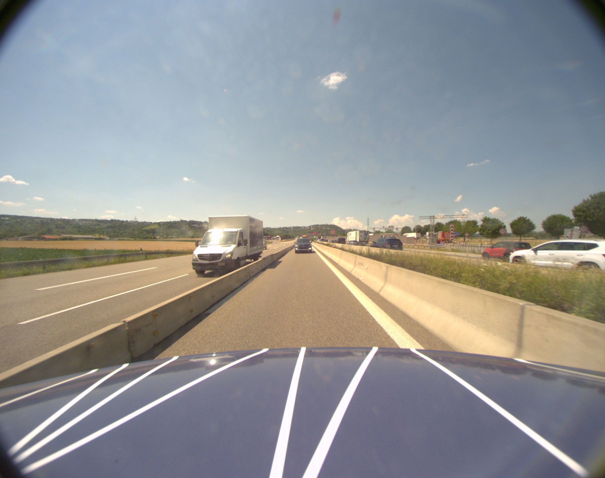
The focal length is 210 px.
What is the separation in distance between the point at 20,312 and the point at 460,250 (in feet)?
124

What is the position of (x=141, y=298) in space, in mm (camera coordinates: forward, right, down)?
(6666, -5103, 1776)

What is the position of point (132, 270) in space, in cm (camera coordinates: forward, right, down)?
(1333, -1076, 182)

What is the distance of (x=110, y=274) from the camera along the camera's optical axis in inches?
474

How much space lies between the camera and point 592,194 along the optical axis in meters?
40.3

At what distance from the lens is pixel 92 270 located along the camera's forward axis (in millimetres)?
14106

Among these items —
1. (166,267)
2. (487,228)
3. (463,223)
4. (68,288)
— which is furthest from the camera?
(463,223)

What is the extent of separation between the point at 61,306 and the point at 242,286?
193 inches

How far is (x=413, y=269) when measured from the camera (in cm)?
658

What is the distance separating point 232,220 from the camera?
38.9ft

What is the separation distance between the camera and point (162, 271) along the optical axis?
41.6ft

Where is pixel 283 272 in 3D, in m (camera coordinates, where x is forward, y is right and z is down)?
(10.82, -1.03, 1.61)

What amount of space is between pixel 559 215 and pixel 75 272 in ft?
358

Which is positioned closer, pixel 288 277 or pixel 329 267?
pixel 288 277

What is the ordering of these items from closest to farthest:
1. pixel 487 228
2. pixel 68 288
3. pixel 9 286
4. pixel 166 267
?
pixel 68 288
pixel 9 286
pixel 166 267
pixel 487 228

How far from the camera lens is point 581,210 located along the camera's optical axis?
3992cm

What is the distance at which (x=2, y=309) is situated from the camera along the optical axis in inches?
230

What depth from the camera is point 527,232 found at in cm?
7857

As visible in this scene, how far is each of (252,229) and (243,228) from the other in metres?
0.87

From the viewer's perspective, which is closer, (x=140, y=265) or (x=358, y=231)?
(x=140, y=265)

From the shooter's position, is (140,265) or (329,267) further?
(140,265)

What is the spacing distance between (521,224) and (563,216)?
37.6ft

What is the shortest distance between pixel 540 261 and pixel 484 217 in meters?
57.4
